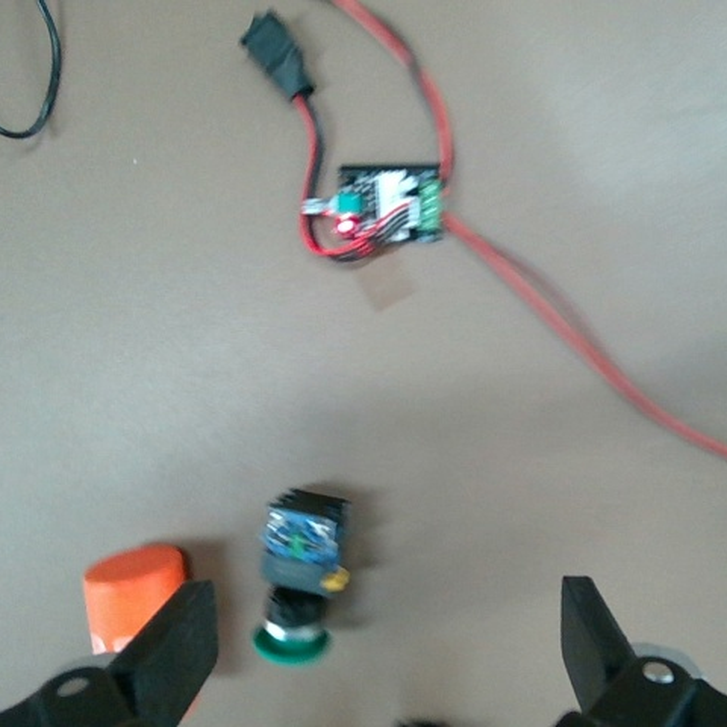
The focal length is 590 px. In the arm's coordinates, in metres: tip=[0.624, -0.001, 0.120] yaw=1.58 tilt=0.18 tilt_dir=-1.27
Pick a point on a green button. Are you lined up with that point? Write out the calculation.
Green button: pixel (299, 582)
Where the gripper would land: (451, 460)
Offset right in the image ≈ -0.070 m
Offset up in the image ≈ -0.053 m
Image right, in the arm's axes = (cos(yaw), sin(yaw)) = (cos(1.58), sin(1.58)) = (-0.009, 1.000)
Image up, in the arm's axes = (-sin(yaw), cos(yaw)) = (-1.000, -0.009)
Move = offset right · image right + offset up · image up = -0.070 · (-0.009, 1.000) + (-0.053) · (-1.000, -0.009) = (0.054, -0.070) m
Target = tip + move = (0.624, -0.001) + (0.054, -0.070) = (0.678, -0.071) m
Distance to move = √(0.054² + (-0.070)²) = 0.088 m
Lined up (within 0.02 m)? 0.088 ≥ 0.02, so no
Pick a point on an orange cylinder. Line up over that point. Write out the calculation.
Orange cylinder: pixel (132, 591)
Where the gripper would land: (451, 460)
Offset right in the image ≈ -0.153 m
Offset up in the image ≈ -0.059 m
Image right, in the arm's axes = (cos(yaw), sin(yaw)) = (cos(1.58), sin(1.58)) = (-0.009, 1.000)
Image up, in the arm's axes = (-sin(yaw), cos(yaw)) = (-1.000, -0.009)
Move = offset right · image right + offset up · image up = -0.153 · (-0.009, 1.000) + (-0.059) · (-1.000, -0.009) = (0.060, -0.152) m
Target = tip + move = (0.624, -0.001) + (0.060, -0.152) = (0.684, -0.153) m
Distance to move = √(0.060² + (-0.152)²) = 0.163 m
Lined up to begin with (within 0.02 m)? 0.163 ≥ 0.02, so no
